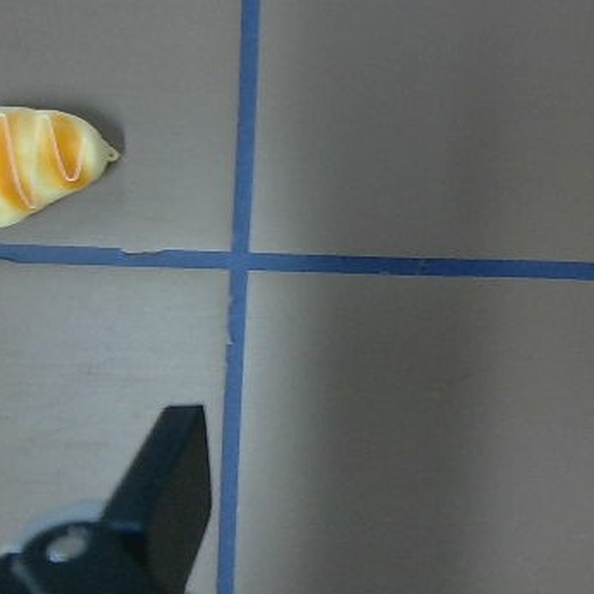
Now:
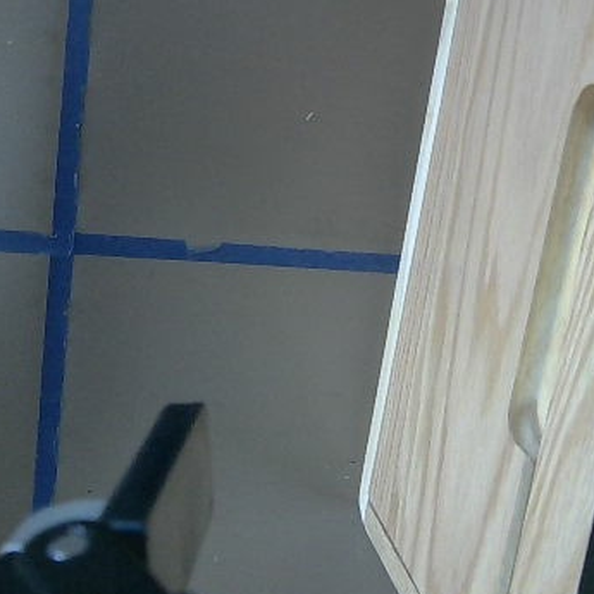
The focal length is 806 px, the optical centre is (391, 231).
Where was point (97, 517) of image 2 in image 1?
on the gripper
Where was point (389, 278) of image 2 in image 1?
out of view
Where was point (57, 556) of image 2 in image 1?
on the gripper
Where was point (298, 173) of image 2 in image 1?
out of view
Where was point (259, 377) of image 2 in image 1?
out of view
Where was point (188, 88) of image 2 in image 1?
out of view
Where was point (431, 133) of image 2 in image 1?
out of view
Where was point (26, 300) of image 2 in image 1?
out of view
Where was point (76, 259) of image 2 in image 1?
out of view
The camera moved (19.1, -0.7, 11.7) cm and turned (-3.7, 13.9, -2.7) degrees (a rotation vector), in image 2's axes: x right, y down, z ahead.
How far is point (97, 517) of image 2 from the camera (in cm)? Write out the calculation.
Same point in image 1: it moves with the camera, so can't triangulate
Depth by eye ≈ 11.0 cm
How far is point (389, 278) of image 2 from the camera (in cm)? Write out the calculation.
Same point in image 1: out of view, so can't triangulate
Depth by eye ≈ 41.4 cm
